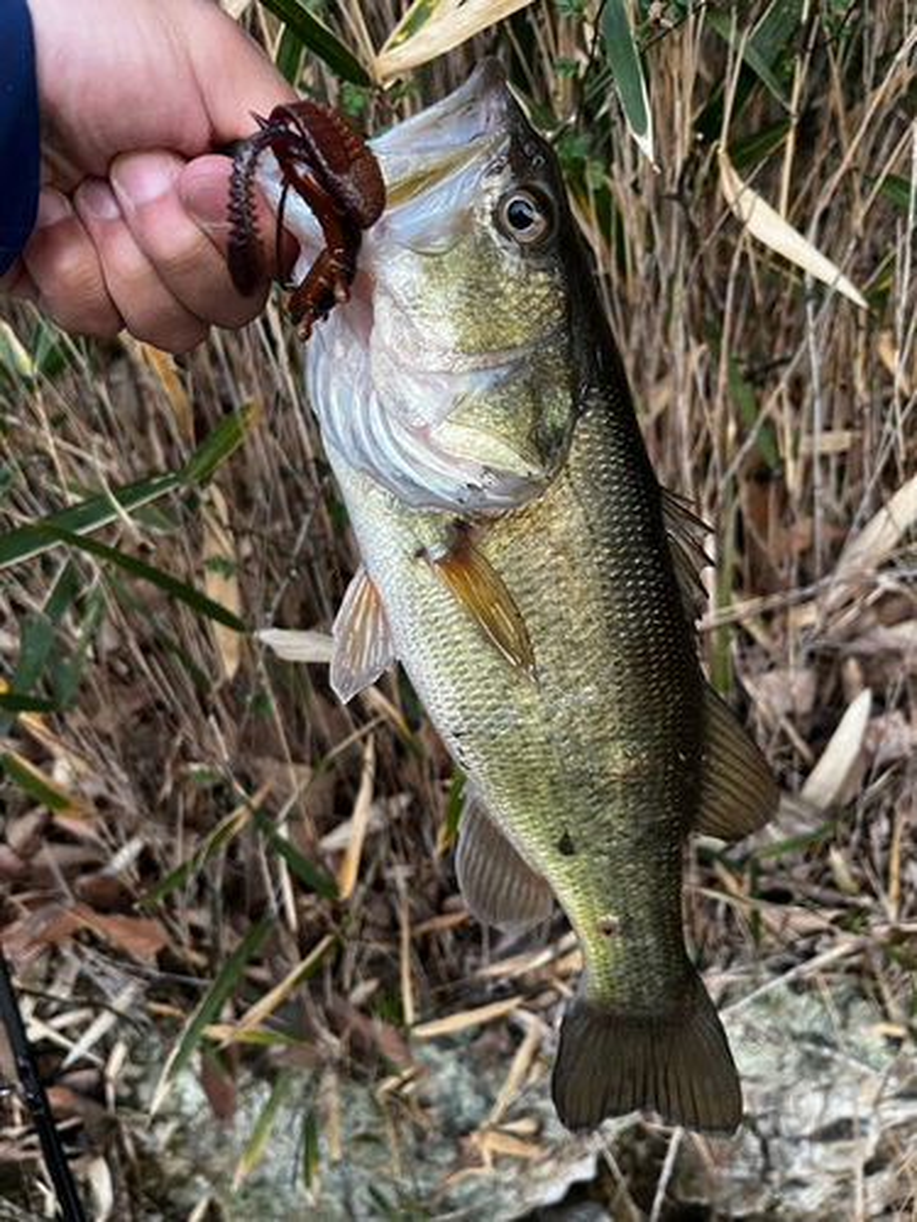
**At what distance from the camera does the largemouth bass near 536,590 appear, in cm?**
34.7

**Hey, how wide's the brown soft plastic lure near 321,189, in cm?**
3.7

**The largemouth bass near 536,590 from the green bamboo leaf near 145,575, distance, in cm?**
16.9

